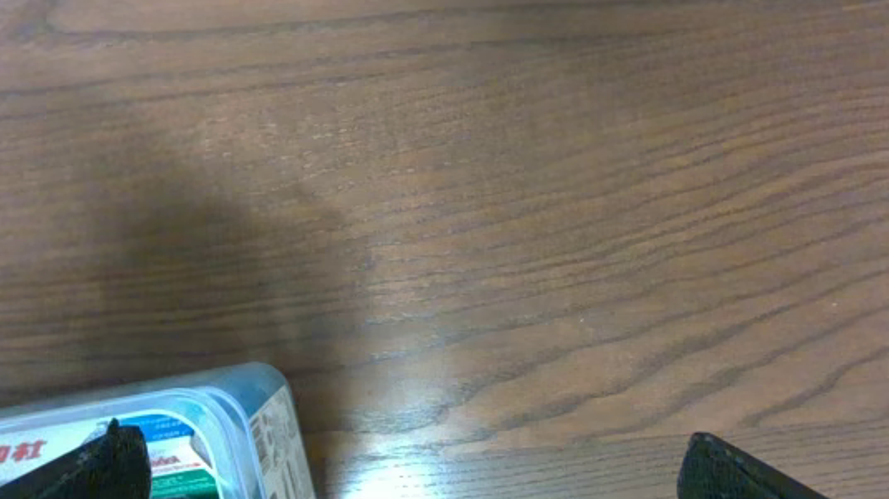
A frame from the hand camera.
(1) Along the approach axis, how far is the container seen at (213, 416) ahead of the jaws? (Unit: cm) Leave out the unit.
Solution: 7.7
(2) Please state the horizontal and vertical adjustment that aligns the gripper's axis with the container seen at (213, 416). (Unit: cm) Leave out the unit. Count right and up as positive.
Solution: [-7.0, -5.1]
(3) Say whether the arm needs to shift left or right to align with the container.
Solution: left
